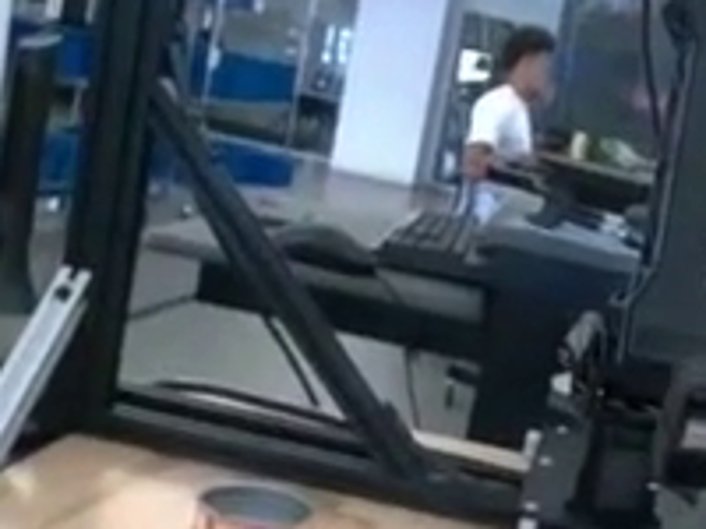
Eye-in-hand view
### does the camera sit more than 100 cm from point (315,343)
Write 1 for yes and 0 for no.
0

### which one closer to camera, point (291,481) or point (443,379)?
Point (291,481) and point (443,379) differ in depth, and the closer of them is point (291,481).

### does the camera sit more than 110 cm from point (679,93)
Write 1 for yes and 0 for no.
0

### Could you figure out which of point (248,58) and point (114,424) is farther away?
Between point (248,58) and point (114,424), the one lying at greater depth is point (248,58).

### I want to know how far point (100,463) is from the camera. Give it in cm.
In this image, the depth of point (100,463) is roughly 76.1 cm.

